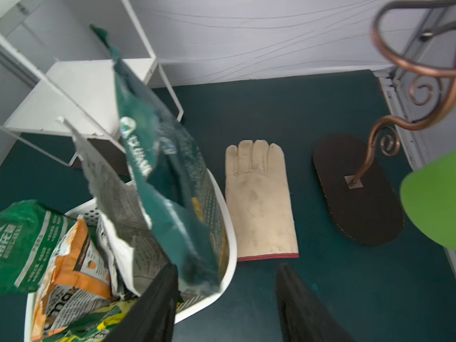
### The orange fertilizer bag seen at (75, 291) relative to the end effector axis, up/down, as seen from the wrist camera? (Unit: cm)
down by 18.9 centimeters

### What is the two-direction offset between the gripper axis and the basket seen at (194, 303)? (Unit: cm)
left by 4.2 centimeters and down by 22.2 centimeters

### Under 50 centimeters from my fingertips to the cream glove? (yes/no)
yes

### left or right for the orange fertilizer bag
left

